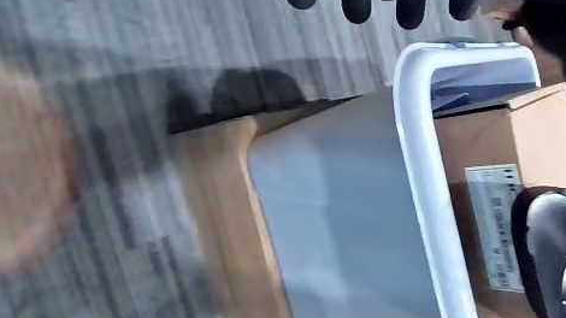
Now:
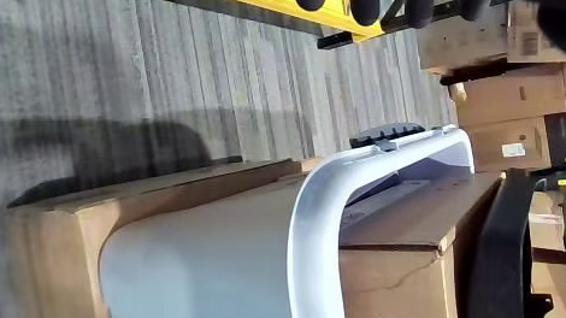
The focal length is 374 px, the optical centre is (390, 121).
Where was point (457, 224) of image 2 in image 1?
[525, 93]
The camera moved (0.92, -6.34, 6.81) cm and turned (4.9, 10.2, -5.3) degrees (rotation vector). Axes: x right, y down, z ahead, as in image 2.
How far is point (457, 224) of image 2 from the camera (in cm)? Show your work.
Match in image 1: (525, 93)
Lens distortion: small
Corrected for the turn = (525, 93) rotated by (-4.9, -10.2, 5.3) degrees = (454, 135)
Parallax in y = 135 − 224 = -89 px
Pixels from centre = 135 − 121 = 14 px
Depth = (focal length × move down − pixels from centre × move ahead) ÷ parallax = (374 × (-6.34) − 14 × 6.81) ÷ (-89) = (-2371.16 − 95.34) ÷ (-89) = -2466.5 ÷ (-89) = 27.7 cm
